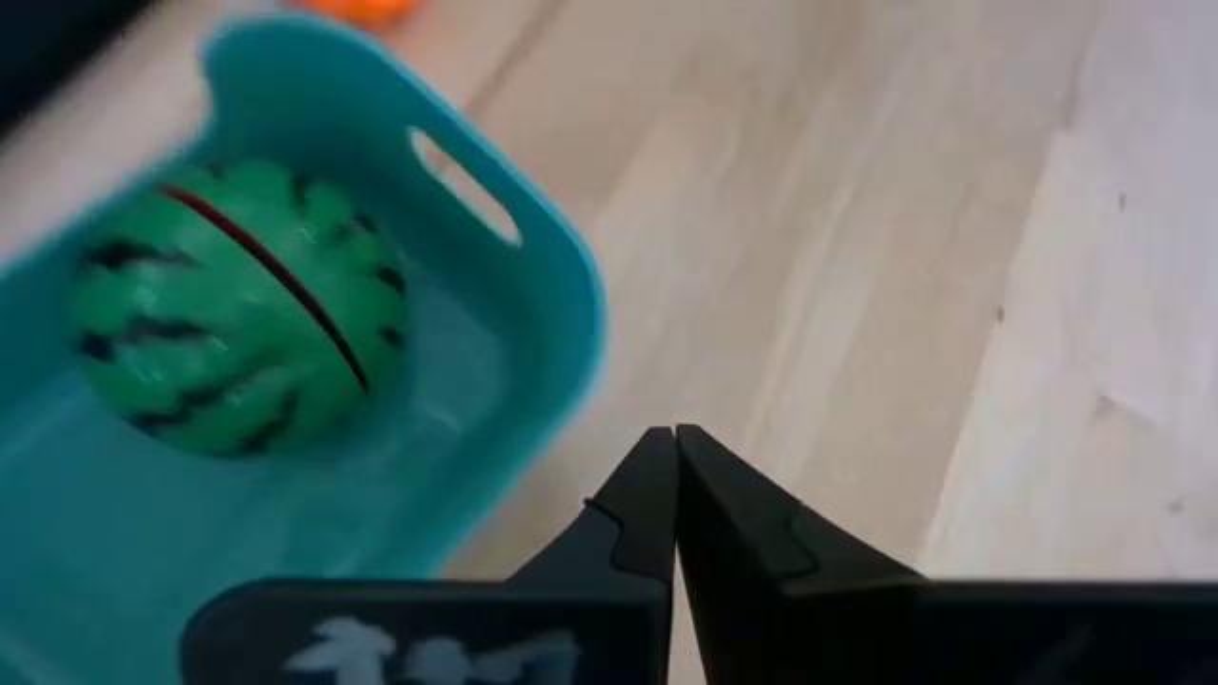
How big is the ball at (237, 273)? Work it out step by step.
Actual size ≈ 5.9 cm
Edge pixels: (237, 160), (237, 453)
Size in pixels = 453 - 160 = 293 px
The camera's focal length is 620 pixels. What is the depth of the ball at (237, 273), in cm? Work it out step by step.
Depth = focal length · actual size / size in pixels = 620 · 5.9 / 293 = 12.5 cm
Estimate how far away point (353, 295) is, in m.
0.127
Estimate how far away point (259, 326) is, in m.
0.116
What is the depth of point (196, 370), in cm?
11.2
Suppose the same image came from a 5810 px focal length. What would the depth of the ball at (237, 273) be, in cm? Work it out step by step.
Depth = focal length · actual size / size in pixels = 5810 · 5.9 / 293 = 117.0 cm
